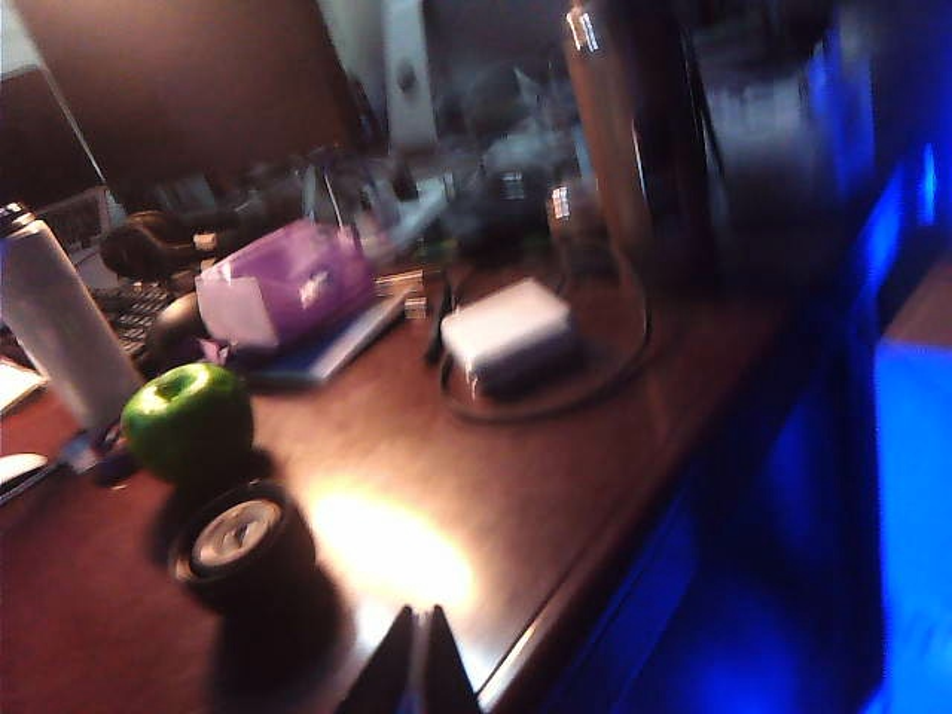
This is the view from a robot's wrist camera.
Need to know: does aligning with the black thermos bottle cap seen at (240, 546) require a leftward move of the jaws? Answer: Yes.
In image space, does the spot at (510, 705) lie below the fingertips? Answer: Yes.
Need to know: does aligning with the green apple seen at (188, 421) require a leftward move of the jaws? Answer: Yes.
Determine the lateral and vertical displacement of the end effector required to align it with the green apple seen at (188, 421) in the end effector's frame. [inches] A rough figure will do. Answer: 7 in left; 7 in down.
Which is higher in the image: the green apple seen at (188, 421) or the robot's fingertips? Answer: The green apple seen at (188, 421).
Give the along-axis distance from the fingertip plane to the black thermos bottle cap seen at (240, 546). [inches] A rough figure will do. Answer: 6 in.
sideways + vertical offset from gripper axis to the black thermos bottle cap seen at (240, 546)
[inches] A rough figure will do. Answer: 4 in left; 6 in down.
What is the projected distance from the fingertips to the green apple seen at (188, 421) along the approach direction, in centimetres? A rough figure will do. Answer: 27 cm.
